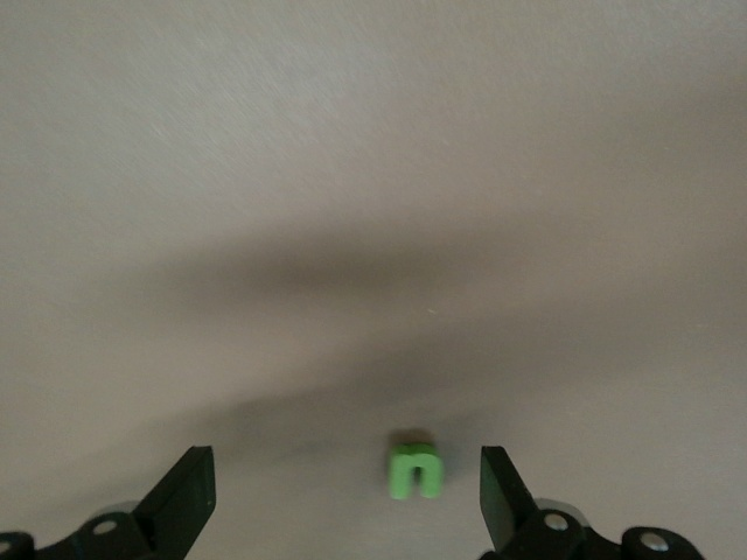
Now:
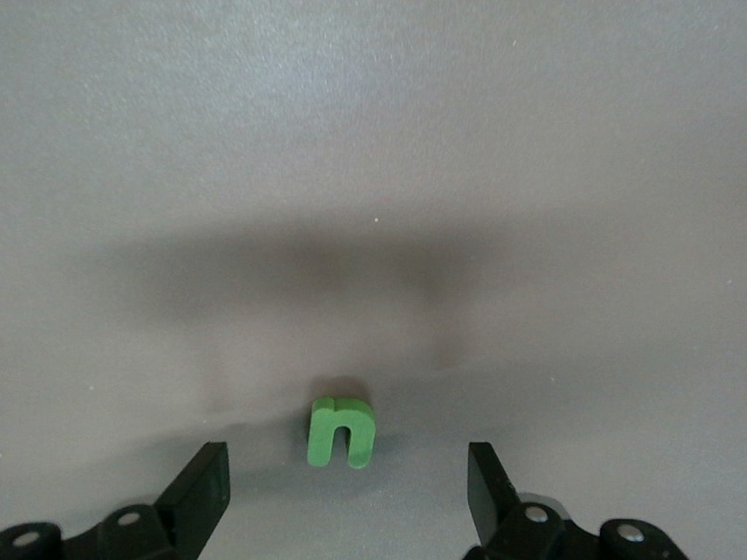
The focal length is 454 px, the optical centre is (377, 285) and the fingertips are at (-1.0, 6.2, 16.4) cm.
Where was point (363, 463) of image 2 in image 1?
[433, 494]
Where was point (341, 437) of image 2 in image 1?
[413, 474]
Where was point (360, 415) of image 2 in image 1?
[429, 457]
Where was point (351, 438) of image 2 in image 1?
[423, 474]
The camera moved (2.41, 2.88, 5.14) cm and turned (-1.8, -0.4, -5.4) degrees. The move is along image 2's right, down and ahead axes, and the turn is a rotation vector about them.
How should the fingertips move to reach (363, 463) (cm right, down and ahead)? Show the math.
In image 1: (433, 494)
Lens distortion: small
Without the rotation = (433, 494) rotated by (1.8, 0.4, 5.4) degrees = (416, 482)
Disparity in x = 416 − 363 = 53 px
Pixels from centre = 416 − 377 = 39 px
Depth = (focal length × move right − pixels from centre × move ahead) ÷ disparity = (454 × 2.41 − 39 × 5.14) ÷ 53 = (1094.14 − 200.46) ÷ 53 = 893.68 ÷ 53 = 16.9 cm
Right of the camera = (x − centre x) × depth ÷ focal length = (363 − 377) × 16.9 ÷ 454 = -0.5 cm
Down from the camera = (y − centre y) × depth ÷ focal length = (463 − 285) × 16.9 ÷ 454 = 6.6 cm
From the fingertips = (right, down, depth) − fingertips = (-0.5, 6.6, 16.9) − (-1.0, 6.2, 16.4) = (0.5, 0.4, 0.5) cm
Would the fingertips close on that exact spot? yes
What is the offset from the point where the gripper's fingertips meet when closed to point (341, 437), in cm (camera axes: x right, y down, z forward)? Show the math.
In image 1: (413, 474)
Lens distortion: small
Without the rotation = (413, 474) rotated by (1.8, 0.4, 5.4) degrees = (399, 460)
Disparity in x = 399 − 341 = 58 px
Pixels from centre = 399 − 377 = 22 px
Depth = (focal length × move right − pixels from centre × move ahead) ÷ disparity = (454 × 2.41 − 22 × 5.14) ÷ 58 = (1094.14 − 113.08) ÷ 58 = 981.06 ÷ 58 = 16.9 cm
Right of the camera = (x − centre x) × depth ÷ focal length = (341 − 377) × 16.9 ÷ 454 = -1.3 cm
Down from the camera = (y − centre y) × depth ÷ focal length = (437 − 285) × 16.9 ÷ 454 = 5.7 cm
From the fingertips = (right, down, depth) − fingertips = (-1.3, 5.7, 16.9) − (-1.0, 6.2, 16.4) = (-0.3, -0.5, 0.5) cm
Would the fingertips close on that exact spot? yes
